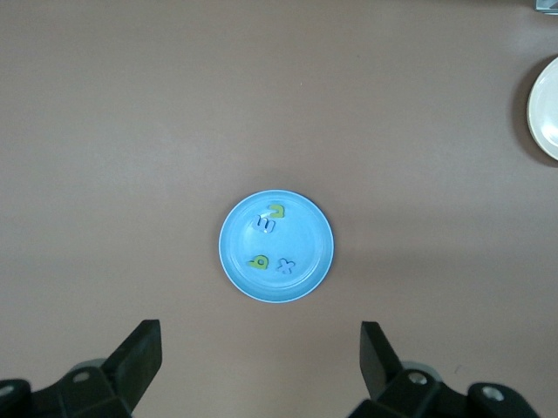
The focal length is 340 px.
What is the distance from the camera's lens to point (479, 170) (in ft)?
1.981

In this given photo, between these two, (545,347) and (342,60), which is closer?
(342,60)

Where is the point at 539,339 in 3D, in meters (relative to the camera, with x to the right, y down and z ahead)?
(0.482, 0.237, 0.628)

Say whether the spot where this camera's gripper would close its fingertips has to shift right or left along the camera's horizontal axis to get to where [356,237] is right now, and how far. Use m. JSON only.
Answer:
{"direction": "right", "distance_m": 0.145}

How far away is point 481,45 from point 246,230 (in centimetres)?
52.8

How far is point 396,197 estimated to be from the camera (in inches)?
23.94

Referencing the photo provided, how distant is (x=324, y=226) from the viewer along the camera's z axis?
1.938ft

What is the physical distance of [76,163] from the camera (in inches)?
23.86

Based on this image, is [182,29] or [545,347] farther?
[545,347]

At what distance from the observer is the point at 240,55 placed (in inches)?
23.24

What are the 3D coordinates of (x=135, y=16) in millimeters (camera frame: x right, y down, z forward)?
(-256, -344, 586)

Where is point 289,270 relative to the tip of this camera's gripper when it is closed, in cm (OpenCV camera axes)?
(2.3, 4.2, 44.9)

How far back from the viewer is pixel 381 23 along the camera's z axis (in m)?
0.585

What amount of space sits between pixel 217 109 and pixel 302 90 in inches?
6.03

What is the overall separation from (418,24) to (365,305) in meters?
0.509

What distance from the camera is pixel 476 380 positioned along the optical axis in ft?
2.080

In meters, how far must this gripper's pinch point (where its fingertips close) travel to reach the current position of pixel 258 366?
0.523

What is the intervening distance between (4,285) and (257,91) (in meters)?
0.588

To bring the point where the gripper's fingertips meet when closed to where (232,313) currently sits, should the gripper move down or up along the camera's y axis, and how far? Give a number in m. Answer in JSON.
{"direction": "down", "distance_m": 0.126}

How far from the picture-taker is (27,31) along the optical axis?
589 mm

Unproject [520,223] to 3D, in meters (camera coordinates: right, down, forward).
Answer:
(0.435, 0.019, 0.611)

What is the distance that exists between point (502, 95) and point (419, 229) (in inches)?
10.95

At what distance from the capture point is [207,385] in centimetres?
63.8

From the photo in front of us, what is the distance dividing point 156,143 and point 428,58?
0.504 metres
